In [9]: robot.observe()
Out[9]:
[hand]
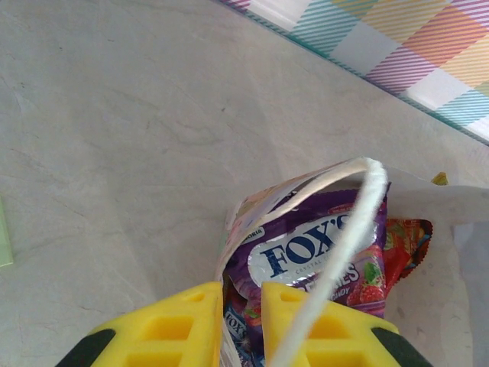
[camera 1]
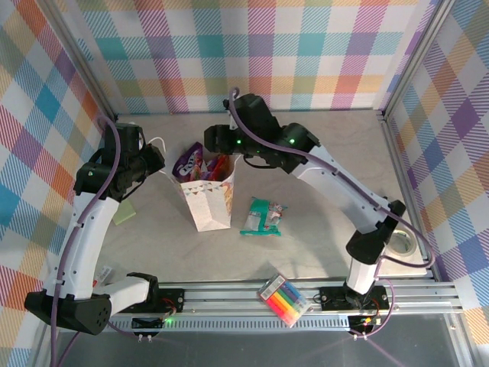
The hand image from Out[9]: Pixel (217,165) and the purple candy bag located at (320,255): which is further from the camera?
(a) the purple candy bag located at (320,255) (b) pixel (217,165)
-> b
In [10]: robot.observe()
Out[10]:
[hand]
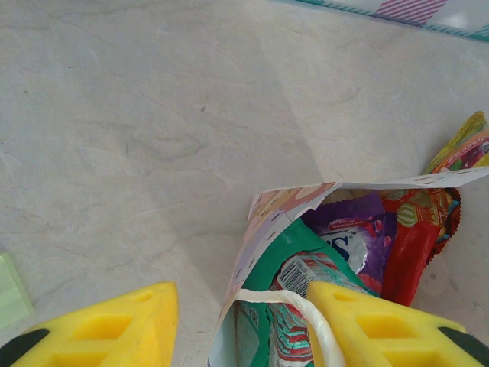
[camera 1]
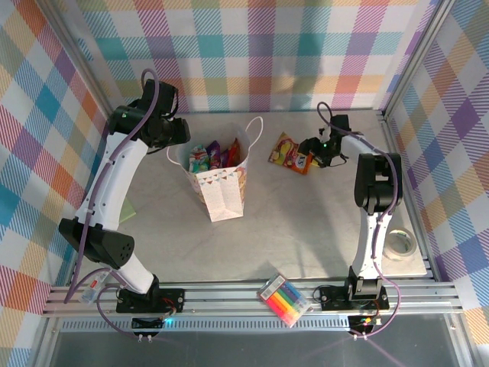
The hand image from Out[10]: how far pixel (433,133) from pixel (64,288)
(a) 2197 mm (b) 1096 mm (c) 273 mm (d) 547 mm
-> d
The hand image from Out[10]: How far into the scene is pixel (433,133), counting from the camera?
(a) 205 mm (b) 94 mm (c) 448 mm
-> c
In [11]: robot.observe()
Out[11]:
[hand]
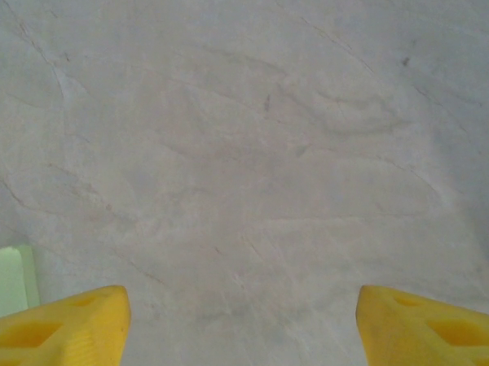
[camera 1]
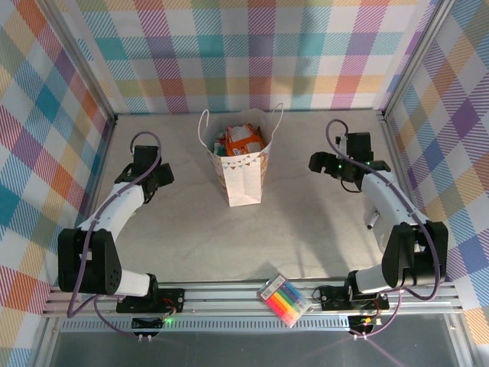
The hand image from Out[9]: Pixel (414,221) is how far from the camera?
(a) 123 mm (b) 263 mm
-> b
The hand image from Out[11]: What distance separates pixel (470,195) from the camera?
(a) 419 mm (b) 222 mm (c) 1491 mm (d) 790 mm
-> b
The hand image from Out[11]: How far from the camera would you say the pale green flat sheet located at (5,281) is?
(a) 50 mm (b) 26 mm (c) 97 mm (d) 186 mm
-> d
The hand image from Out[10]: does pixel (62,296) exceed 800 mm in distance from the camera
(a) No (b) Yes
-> a
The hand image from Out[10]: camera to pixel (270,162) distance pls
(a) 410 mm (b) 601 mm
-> a
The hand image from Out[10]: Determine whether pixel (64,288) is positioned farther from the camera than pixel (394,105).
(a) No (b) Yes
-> a
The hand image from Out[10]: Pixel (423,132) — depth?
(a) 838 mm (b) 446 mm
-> b
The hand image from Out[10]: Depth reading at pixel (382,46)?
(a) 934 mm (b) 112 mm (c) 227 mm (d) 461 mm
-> d
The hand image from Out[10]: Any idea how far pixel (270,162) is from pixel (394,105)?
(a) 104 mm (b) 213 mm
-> b
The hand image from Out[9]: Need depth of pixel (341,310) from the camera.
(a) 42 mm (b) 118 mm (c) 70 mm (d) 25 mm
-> c
